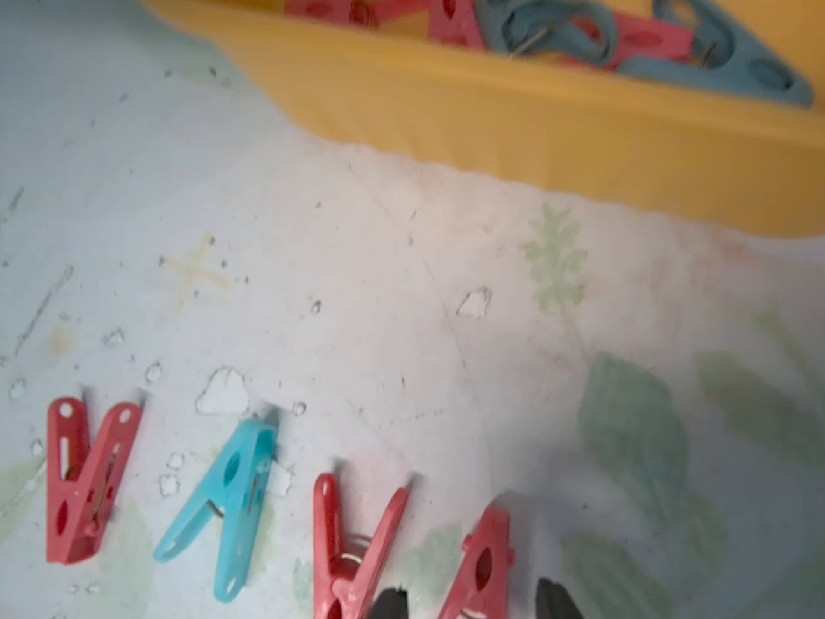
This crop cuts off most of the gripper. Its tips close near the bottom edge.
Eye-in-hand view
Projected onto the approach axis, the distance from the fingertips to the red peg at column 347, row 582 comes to 3 cm.
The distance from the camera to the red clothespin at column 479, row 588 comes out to 13 cm.
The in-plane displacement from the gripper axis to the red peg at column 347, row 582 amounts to 4 cm to the left and 3 cm down.
